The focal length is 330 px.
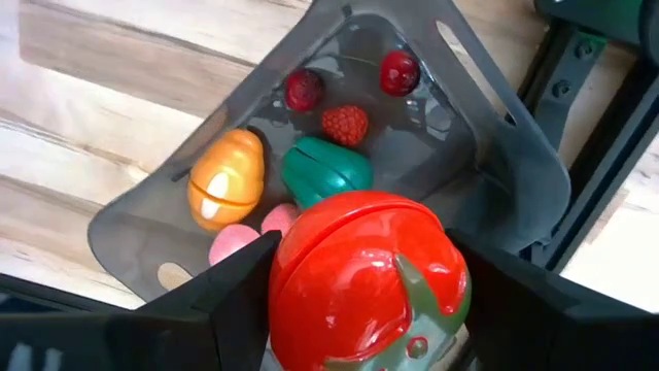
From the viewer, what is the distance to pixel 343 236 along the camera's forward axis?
0.08m

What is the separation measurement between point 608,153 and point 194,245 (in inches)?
10.54

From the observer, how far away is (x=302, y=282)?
7.4cm

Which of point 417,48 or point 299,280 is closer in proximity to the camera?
point 299,280

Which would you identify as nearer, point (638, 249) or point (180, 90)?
point (180, 90)

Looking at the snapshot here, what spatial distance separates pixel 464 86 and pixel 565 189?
91 millimetres

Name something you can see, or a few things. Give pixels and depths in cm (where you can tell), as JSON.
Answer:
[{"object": "red toy tomato", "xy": [371, 272], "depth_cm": 7.2}, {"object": "orange fruit", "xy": [228, 186], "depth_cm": 19.7}, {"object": "green pepper", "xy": [320, 174], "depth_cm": 18.1}, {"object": "tupperware", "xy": [494, 155]}]

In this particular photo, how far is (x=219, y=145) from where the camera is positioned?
200 millimetres

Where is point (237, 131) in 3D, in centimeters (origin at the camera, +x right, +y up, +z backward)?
(-6.1, 3.4, -20.5)

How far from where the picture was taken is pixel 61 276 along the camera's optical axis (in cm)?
27.6

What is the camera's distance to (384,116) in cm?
21.1

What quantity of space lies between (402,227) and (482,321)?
32 mm

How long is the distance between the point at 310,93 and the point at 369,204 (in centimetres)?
12.5

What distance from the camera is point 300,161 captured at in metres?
0.19

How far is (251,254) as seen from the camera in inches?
3.37

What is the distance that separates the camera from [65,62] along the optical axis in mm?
211

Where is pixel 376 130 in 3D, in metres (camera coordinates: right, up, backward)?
(0.026, 0.036, -0.214)

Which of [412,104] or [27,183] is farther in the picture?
[27,183]
